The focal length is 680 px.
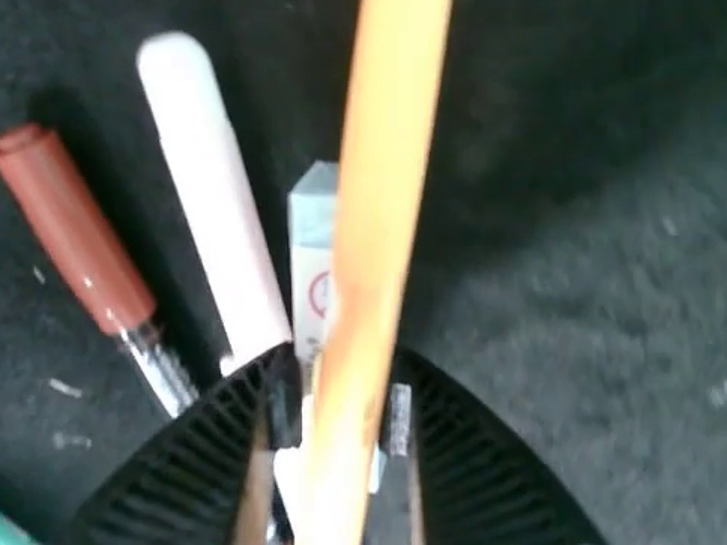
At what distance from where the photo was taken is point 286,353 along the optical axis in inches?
5.19

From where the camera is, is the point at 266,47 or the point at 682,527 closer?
the point at 266,47

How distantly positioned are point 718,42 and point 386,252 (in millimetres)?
64

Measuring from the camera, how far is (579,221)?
0.422 feet

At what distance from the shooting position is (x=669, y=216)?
0.415ft

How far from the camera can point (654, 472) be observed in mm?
162

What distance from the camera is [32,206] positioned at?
0.418 feet

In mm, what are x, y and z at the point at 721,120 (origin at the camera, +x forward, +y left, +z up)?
(116, -62, 26)

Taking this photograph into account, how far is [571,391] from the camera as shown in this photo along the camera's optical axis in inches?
5.93

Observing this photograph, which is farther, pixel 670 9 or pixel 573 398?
pixel 573 398

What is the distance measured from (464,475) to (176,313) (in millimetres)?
77

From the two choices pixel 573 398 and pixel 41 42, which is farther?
pixel 573 398

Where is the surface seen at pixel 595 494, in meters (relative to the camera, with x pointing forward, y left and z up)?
(0.168, -0.058, -0.055)

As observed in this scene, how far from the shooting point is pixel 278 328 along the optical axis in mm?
140

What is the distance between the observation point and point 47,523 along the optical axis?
0.626 ft

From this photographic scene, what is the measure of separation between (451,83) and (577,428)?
0.087 metres

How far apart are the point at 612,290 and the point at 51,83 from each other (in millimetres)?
113
